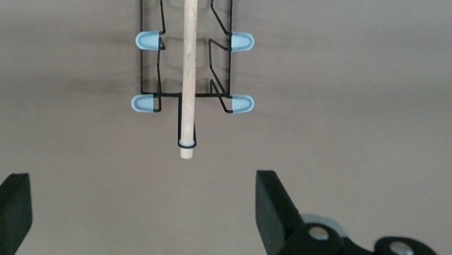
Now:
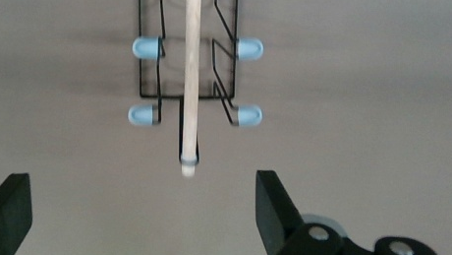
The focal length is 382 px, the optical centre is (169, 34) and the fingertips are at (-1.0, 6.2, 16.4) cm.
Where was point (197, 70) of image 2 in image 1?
[194, 60]
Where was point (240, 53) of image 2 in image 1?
[233, 45]
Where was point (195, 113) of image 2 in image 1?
[192, 100]
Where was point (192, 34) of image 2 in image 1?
[189, 26]
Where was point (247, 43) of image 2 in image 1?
[239, 36]
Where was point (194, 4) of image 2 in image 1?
out of view
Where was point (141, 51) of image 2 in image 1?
[143, 43]
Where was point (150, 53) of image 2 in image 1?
[152, 46]
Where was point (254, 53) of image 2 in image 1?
[246, 45]
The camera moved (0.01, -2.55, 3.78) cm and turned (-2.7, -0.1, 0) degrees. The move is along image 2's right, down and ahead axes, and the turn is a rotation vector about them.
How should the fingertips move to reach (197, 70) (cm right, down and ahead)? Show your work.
In image 1: (194, 60)
Lens distortion: small
Without the rotation = (194, 60) rotated by (2.7, 0.1, 0) degrees = (195, 42)
Parallax in y = 42 - 70 = -28 px
Pixels from centre = 42 - 34 = 8 px
Depth = (focal length * move down - pixels from centre * move ahead) / parallax = (382 * (-2.55) - 8 * 3.78) / (-28) = (-974.1 - 30.24) / (-28) = -1004.34 / (-28) = 35.9 cm
Right of the camera = (x - centre x) * depth / focal length = (197 - 169) * 35.9 / 382 = 2.6 cm
Down from the camera = (y - centre y) * depth / focal length = (70 - 34) * 35.9 / 382 = 3.4 cm
Offset = (right, down, depth) - fingertips = (2.6, 3.4, 35.9) - (-1.0, 6.2, 16.4) = (3.6, -2.8, 19.5) cm
Is that point where the fingertips would close? no
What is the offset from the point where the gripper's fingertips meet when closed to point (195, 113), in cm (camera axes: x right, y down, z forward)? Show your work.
In image 1: (192, 100)
Lens distortion: small
Without the rotation = (192, 100) rotated by (2.7, 0.1, 0) degrees = (193, 82)
Parallax in y = 82 - 113 = -31 px
Pixels from centre = 82 - 34 = 48 px
Depth = (focal length * move down - pixels from centre * move ahead) / parallax = (382 * (-2.55) - 48 * 3.78) / (-31) = (-974.1 - 181.44) / (-31) = -1155.54 / (-31) = 37.3 cm
Right of the camera = (x - centre x) * depth / focal length = (195 - 169) * 37.3 / 382 = 2.5 cm
Down from the camera = (y - centre y) * depth / focal length = (113 - 34) * 37.3 / 382 = 7.7 cm
Offset = (right, down, depth) - fingertips = (2.5, 7.7, 37.3) - (-1.0, 6.2, 16.4) = (3.5, 1.5, 20.9) cm
Is that point where the fingertips would close? no
